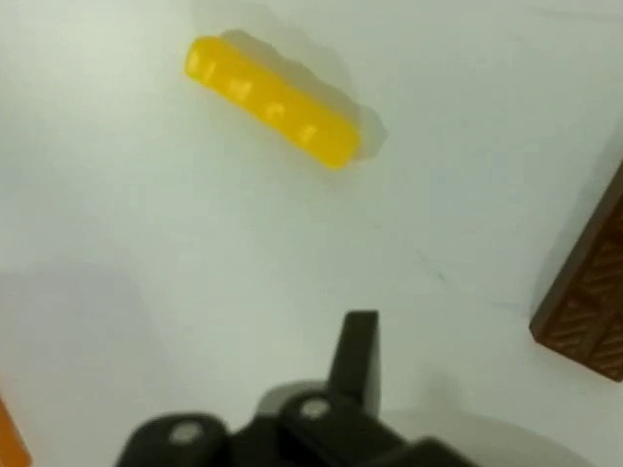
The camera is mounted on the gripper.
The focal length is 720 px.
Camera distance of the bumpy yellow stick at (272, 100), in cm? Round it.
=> 21
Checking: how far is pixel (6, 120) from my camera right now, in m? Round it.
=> 0.26
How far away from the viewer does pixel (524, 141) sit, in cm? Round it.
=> 20
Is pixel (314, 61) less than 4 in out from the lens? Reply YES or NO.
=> NO
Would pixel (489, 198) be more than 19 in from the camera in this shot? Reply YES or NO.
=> NO
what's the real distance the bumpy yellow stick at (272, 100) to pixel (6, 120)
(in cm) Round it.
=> 10
